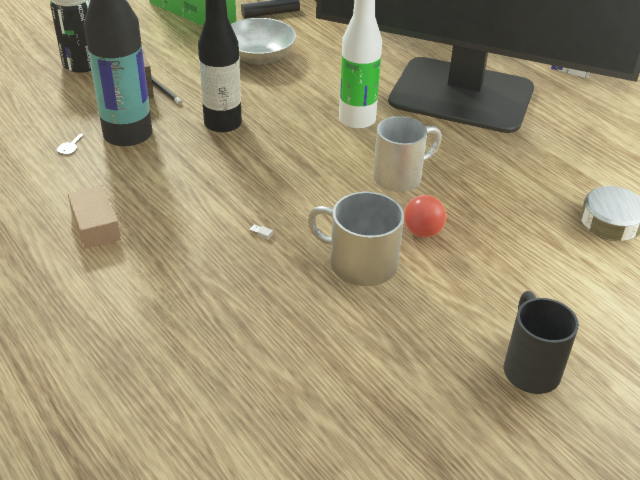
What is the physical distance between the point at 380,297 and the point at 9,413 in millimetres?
450

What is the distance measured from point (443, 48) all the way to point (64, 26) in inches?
26.02

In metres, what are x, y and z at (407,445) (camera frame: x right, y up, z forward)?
(0.092, -0.217, 0.892)

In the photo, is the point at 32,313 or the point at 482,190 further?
the point at 482,190

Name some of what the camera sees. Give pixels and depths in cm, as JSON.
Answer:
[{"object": "bowl", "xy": [263, 39], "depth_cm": 152.3}]

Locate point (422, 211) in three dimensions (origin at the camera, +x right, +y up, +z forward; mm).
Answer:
(134, 37, 1105)

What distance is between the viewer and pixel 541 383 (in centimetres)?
93.6

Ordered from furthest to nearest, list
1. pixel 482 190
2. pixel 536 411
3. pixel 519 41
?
pixel 519 41 → pixel 482 190 → pixel 536 411

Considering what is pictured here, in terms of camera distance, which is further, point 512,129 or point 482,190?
point 512,129

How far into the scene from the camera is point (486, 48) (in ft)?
4.409

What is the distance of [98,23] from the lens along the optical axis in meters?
1.156

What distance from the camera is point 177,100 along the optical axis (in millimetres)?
1368

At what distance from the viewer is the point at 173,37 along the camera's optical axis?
5.055ft

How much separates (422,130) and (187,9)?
61.1cm

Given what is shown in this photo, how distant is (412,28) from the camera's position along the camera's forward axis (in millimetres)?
1367

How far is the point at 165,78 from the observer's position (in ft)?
4.702

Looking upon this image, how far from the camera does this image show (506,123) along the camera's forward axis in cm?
133.9

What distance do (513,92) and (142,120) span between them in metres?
0.610
